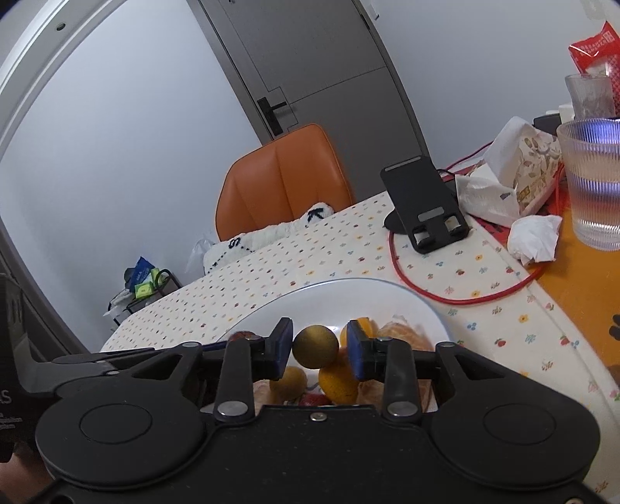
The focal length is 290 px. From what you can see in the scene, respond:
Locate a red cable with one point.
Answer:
(465, 301)

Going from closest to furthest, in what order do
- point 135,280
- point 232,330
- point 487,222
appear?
1. point 232,330
2. point 487,222
3. point 135,280

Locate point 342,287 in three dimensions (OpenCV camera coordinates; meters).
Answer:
(0.019, 0.025, 0.230)

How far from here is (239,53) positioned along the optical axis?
50.77 inches

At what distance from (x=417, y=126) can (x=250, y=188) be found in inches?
46.59

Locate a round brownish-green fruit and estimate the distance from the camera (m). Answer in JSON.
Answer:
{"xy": [316, 346], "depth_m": 0.130}

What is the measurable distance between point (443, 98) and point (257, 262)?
1134mm

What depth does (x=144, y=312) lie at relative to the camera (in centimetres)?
53.8

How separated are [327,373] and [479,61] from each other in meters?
1.026

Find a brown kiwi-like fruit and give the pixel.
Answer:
[288,382]

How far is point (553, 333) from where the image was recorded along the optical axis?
0.133 m

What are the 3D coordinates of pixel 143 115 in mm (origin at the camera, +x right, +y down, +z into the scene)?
(-1091, -879, 1400)

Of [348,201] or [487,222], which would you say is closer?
[487,222]

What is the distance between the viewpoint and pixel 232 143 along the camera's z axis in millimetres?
1541

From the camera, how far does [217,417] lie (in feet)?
0.172

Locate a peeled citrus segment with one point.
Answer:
(407, 333)

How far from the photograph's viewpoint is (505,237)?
0.791ft

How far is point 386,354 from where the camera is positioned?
0.309ft

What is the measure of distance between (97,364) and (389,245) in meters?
0.305

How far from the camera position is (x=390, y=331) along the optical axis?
0.509 ft

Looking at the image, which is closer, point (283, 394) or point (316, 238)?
point (283, 394)
